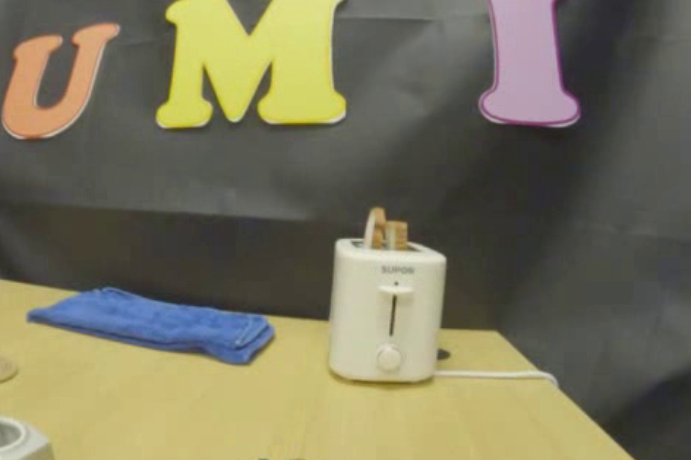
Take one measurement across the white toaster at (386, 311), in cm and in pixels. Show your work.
Real size ≈ 12.2 cm
Edge pixels: (331, 307), (441, 315)
Size in pixels = sqrt((441 - 331)^2 + (315 - 307)^2) = 110 px
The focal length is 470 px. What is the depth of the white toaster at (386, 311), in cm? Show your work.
Depth = focal length * real size / size in pixels = 470 * 12.2 / 110 = 52.1 cm
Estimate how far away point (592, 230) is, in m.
0.581
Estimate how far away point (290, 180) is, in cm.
73.0
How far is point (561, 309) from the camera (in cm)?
62.2
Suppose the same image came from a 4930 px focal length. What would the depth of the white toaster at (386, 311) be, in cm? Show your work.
Depth = focal length * real size / size in pixels = 4930 * 12.2 / 110 = 546.8 cm
